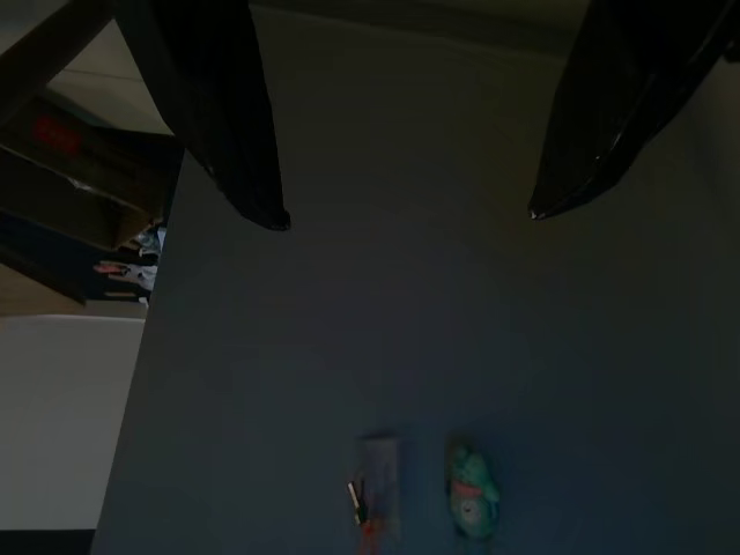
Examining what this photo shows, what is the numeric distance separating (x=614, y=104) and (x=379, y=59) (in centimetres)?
85.9

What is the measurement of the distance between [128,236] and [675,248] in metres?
1.380

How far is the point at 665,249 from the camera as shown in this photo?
80.2 cm

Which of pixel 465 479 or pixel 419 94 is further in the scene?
pixel 419 94

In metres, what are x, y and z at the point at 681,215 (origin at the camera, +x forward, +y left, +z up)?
(0.837, -0.567, 0.123)

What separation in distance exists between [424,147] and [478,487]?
53.7 centimetres

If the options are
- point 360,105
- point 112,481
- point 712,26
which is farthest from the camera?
point 360,105

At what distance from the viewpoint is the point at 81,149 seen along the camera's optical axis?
1.188 m

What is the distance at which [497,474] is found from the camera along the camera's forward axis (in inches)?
21.91

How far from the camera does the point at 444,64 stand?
2.848ft

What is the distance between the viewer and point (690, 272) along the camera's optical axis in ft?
2.598

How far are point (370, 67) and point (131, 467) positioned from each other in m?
0.725

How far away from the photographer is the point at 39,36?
58.3cm

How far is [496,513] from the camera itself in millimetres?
514

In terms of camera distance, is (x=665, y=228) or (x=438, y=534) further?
(x=665, y=228)

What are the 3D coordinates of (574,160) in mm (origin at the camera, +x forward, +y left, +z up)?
(92, -41, 25)

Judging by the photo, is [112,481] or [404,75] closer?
[112,481]

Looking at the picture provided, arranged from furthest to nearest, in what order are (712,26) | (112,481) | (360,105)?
(360,105) > (112,481) > (712,26)

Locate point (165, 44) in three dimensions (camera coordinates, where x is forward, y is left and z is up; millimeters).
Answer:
(64, 28, 33)

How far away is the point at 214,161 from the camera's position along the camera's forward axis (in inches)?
3.24

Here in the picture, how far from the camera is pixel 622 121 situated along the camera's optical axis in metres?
0.074

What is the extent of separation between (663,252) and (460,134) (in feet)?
1.333

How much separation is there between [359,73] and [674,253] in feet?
2.092
